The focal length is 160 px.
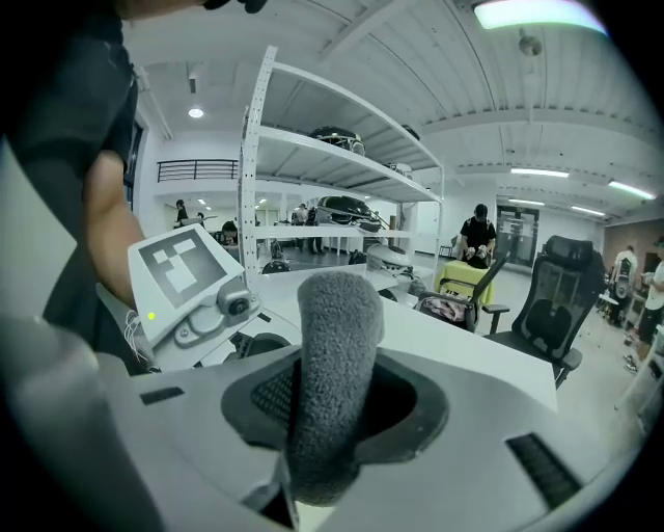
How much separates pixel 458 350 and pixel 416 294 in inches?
83.86

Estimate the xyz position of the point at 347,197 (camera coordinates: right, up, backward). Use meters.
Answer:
(0.095, 0.510, -1.108)

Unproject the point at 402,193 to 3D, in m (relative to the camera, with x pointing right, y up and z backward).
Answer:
(0.706, 0.760, -1.478)

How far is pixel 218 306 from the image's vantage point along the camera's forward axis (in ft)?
0.357

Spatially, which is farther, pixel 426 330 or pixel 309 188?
pixel 309 188

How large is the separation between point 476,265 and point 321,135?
8.406ft

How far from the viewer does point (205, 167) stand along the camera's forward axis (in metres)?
4.250

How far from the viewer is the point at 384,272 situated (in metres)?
1.372

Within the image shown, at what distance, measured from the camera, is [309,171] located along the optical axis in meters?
1.044

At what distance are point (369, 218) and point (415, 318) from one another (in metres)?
0.779

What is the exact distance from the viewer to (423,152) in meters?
1.232

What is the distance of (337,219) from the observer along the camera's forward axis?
1046mm

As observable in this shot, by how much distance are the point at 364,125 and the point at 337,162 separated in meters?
0.516

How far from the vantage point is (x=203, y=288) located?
9.7cm

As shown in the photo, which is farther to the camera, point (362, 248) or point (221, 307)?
point (362, 248)

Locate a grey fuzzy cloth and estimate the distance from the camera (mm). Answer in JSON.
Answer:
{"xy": [329, 363], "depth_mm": 66}

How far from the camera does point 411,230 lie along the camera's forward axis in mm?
2030

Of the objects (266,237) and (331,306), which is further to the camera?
(266,237)
